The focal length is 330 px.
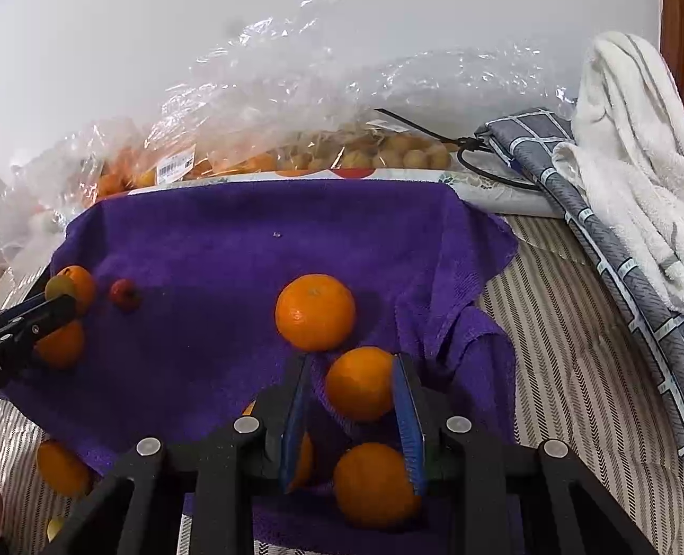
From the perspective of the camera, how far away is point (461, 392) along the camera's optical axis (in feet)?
0.38

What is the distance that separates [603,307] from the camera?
16.5cm

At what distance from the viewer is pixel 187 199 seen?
24.4 cm

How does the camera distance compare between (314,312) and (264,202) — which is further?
(264,202)

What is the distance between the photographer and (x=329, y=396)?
0.424ft

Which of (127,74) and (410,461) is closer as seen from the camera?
(410,461)

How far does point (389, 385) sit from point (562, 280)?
0.499 feet

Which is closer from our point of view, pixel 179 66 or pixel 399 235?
pixel 399 235

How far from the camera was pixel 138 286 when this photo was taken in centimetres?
21.4

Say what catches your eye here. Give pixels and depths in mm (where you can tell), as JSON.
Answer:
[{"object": "small orange", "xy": [360, 383], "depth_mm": 124}, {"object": "towel", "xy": [266, 248], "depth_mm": 224}, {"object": "grey checked cloth", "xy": [653, 301]}]

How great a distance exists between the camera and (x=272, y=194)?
0.23 metres

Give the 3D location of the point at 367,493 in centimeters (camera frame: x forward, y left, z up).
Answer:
(9.0, -0.8, -7.1)

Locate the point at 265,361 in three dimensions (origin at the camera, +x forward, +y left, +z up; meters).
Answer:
(0.162, 0.039, -0.043)

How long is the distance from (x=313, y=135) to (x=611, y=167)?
9.62 inches

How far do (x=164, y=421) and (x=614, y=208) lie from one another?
0.923 feet

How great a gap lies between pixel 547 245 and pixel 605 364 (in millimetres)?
105

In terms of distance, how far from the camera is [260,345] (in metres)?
0.17

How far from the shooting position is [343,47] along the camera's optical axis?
9.37 inches
